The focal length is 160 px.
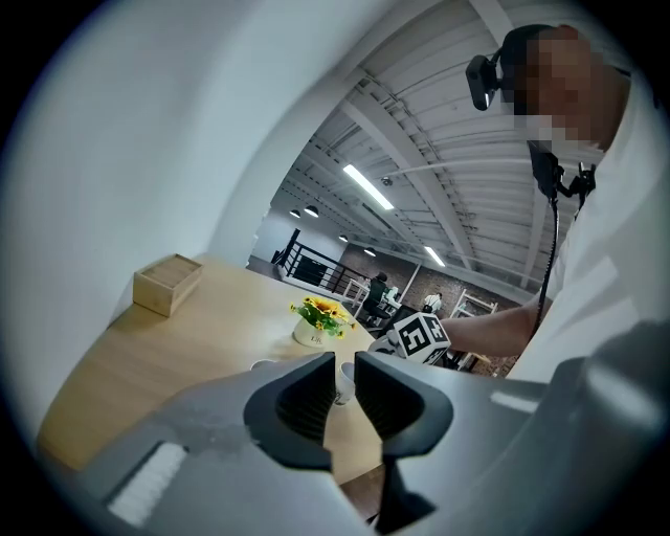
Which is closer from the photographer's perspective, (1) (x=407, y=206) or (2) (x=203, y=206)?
(2) (x=203, y=206)

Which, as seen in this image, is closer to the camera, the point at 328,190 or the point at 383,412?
the point at 383,412

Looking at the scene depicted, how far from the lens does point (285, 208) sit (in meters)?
4.240

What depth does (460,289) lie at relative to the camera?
3.285 meters

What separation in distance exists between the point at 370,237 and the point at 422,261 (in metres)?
1.609

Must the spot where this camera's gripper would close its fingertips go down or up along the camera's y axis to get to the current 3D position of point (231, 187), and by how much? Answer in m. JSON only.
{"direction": "up", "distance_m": 0.534}

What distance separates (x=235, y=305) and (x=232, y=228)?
0.772 meters

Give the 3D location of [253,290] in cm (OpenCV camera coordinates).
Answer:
(-38.9, 9.8, 68.1)

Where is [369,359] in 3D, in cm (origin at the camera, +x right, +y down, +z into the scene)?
(2.0, 5.7, 9.1)

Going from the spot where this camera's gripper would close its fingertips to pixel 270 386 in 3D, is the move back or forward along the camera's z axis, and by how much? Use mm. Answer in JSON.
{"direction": "back", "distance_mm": 49}

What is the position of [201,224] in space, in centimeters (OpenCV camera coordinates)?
(-62.2, -20.6, 57.7)

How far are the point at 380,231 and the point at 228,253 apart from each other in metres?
4.058

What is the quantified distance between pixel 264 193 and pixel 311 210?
2838 millimetres

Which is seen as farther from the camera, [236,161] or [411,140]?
[411,140]

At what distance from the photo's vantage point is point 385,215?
3.689m

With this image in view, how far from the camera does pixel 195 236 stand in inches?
21.82

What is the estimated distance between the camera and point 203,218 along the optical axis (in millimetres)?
573

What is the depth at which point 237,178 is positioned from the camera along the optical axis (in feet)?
2.535

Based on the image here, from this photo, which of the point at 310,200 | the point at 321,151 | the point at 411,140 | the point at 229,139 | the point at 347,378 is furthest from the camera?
the point at 310,200

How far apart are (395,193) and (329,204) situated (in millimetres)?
1976

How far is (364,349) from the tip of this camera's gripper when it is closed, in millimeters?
663

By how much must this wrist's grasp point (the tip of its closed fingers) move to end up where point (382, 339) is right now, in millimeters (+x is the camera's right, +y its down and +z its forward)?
(88, 97, 206)

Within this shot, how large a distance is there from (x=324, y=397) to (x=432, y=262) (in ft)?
14.995

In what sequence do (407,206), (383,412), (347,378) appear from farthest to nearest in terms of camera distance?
(407,206), (347,378), (383,412)

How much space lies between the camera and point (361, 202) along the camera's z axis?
149.55 inches

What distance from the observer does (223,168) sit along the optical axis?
0.514 m

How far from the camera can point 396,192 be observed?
9.191 ft
